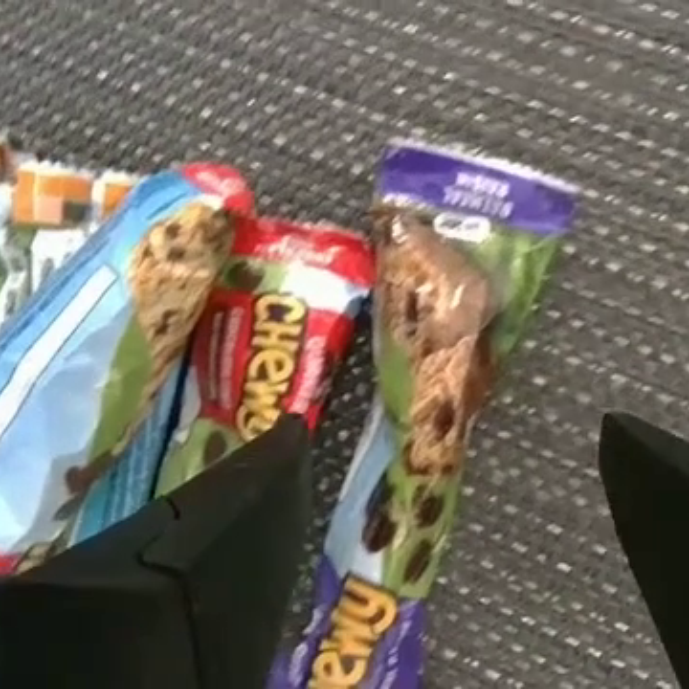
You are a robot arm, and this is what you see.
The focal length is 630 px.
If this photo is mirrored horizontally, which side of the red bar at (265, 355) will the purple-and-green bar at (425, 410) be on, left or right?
Left.

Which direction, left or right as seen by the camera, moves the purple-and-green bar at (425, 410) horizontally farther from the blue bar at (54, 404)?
Right.

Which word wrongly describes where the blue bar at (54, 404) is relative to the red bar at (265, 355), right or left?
Right.

